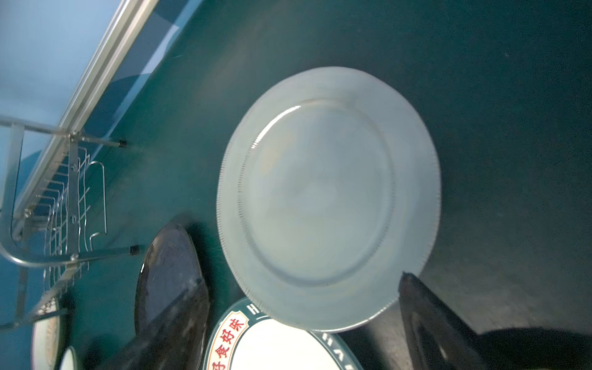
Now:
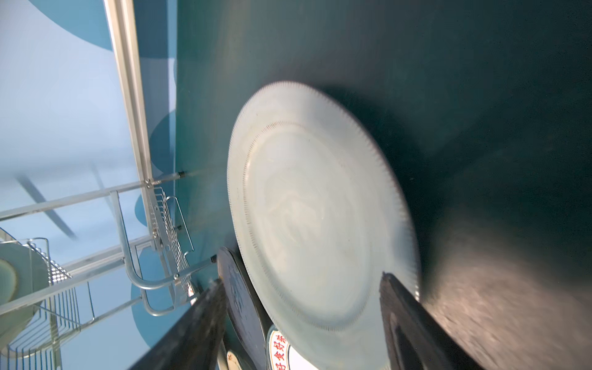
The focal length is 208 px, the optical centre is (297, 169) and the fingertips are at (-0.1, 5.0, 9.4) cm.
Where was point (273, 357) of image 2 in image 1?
[212, 354]
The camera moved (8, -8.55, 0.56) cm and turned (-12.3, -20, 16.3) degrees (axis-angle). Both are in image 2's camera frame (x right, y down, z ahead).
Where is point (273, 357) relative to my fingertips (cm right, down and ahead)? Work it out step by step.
In image 1: (212, 354)
Lens distortion: small
Corrected for the turn = (212, 354) rotated by (12.3, 20, -16.3) degrees = (334, 286)
Disparity in y = 286 − 357 = -71 px
Pixels from centre = 286 − 169 = 117 px
Depth = (focal length × move down − pixels from centre × move ahead) ÷ disparity = (208 × (-8.55) − 117 × 0.56) ÷ (-71) = (-1778.4 − 65.52) ÷ (-71) = -1843.92 ÷ (-71) = 26.0 cm
Right of the camera ≈ -3.0 cm
Down from the camera ≈ 22.0 cm
From the fingertips = (right, down, depth) − fingertips = (-3.0, 22.0, 26.0) − (-0.1, 5.0, 9.4) = (-2.9, 17.0, 16.6) cm
Between the fingers? no
